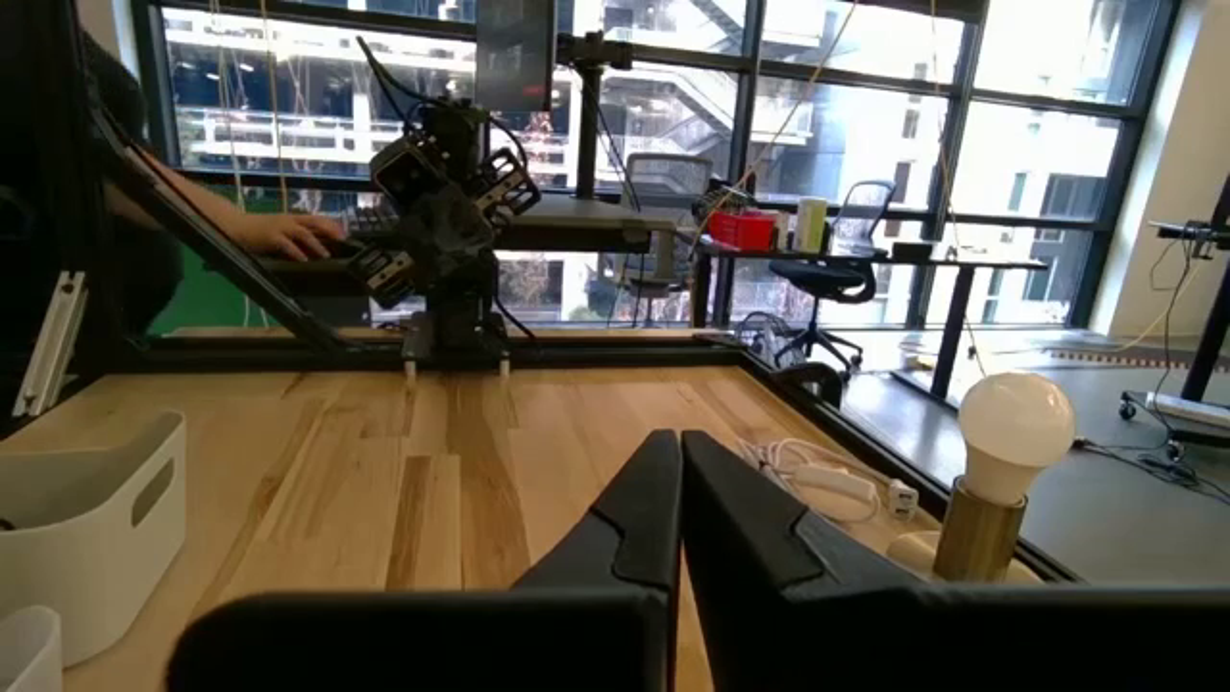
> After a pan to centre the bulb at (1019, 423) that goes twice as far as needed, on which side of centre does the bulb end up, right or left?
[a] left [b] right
[a]
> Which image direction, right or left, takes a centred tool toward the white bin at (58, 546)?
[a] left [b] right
[a]
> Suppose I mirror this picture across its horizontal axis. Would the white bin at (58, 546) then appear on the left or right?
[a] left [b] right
[a]
